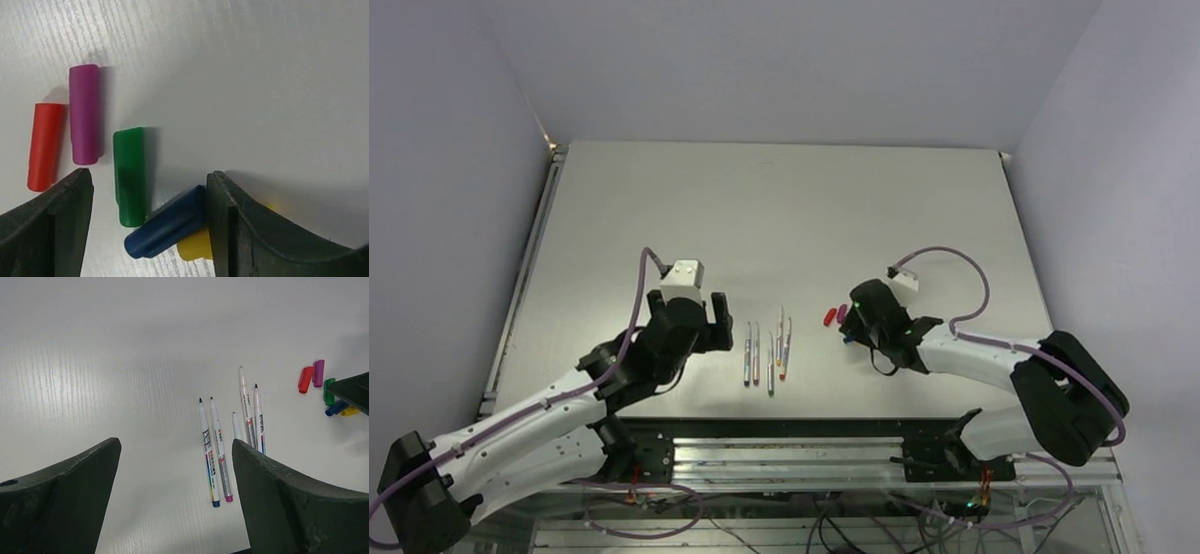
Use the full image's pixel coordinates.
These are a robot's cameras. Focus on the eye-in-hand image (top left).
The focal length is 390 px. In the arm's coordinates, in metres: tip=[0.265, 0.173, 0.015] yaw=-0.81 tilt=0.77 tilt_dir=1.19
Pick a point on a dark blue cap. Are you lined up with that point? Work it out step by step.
Dark blue cap: pixel (167, 221)
Spot straight below the gripper: (164, 169)
Error right in the image ≈ 0.004 m
Error up in the image ≈ -0.019 m
Image right, in the arm's axes = (cos(yaw), sin(yaw)) = (cos(-0.81), sin(-0.81)) = (0.689, -0.724)
Image up, in the arm's axes = (-sin(yaw), cos(yaw)) = (0.724, 0.689)
Move = error right · image right + error up · image up = 0.004 · (0.689, -0.724) + (-0.019) · (0.724, 0.689) = (-0.011, -0.016) m
New position = tip + move = (0.265, 0.173) + (-0.011, -0.016) = (0.254, 0.157) m
Length of the move = √((-0.011)² + (-0.016)²) = 0.019 m
Lined up (within 0.02 m)? 0.019 < 0.02, so yes
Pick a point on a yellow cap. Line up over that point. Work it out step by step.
Yellow cap: pixel (195, 245)
Spot straight below the gripper: (164, 169)
Error right in the image ≈ 0.016 m
Error up in the image ≈ -0.027 m
Image right, in the arm's axes = (cos(yaw), sin(yaw)) = (cos(-0.81), sin(-0.81)) = (0.689, -0.724)
Image up, in the arm's axes = (-sin(yaw), cos(yaw)) = (0.724, 0.689)
Move = error right · image right + error up · image up = 0.016 · (0.689, -0.724) + (-0.027) · (0.724, 0.689) = (-0.009, -0.030) m
New position = tip + move = (0.265, 0.173) + (-0.009, -0.030) = (0.256, 0.143) m
Length of the move = √((-0.009)² + (-0.030)²) = 0.031 m
Lined up before moving (within 0.02 m)? 0.031 ≥ 0.02, so no
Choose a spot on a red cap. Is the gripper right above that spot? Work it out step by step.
Red cap: pixel (46, 148)
Spot straight below the gripper: (164, 169)
Error right in the image ≈ -0.053 m
Error up in the image ≈ 0.005 m
Image right, in the arm's axes = (cos(yaw), sin(yaw)) = (cos(-0.81), sin(-0.81)) = (0.689, -0.724)
Image up, in the arm's axes = (-sin(yaw), cos(yaw)) = (0.724, 0.689)
Move = error right · image right + error up · image up = -0.053 · (0.689, -0.724) + 0.005 · (0.724, 0.689) = (-0.033, 0.042) m
New position = tip + move = (0.265, 0.173) + (-0.033, 0.042) = (0.232, 0.215) m
Length of the move = √((-0.033)² + 0.042²) = 0.053 m
Lined up (within 0.02 m)? 0.053 ≥ 0.02, so no
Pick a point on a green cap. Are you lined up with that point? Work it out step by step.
Green cap: pixel (129, 175)
Spot straight below the gripper: (164, 169)
Error right in the image ≈ -0.013 m
Error up in the image ≈ -0.002 m
Image right, in the arm's axes = (cos(yaw), sin(yaw)) = (cos(-0.81), sin(-0.81)) = (0.689, -0.724)
Image up, in the arm's axes = (-sin(yaw), cos(yaw)) = (0.724, 0.689)
Move = error right · image right + error up · image up = -0.013 · (0.689, -0.724) + (-0.002) · (0.724, 0.689) = (-0.010, 0.008) m
New position = tip + move = (0.265, 0.173) + (-0.010, 0.008) = (0.255, 0.181) m
Length of the move = √((-0.010)² + 0.008²) = 0.013 m
Lined up (within 0.02 m)? 0.013 < 0.02, so yes
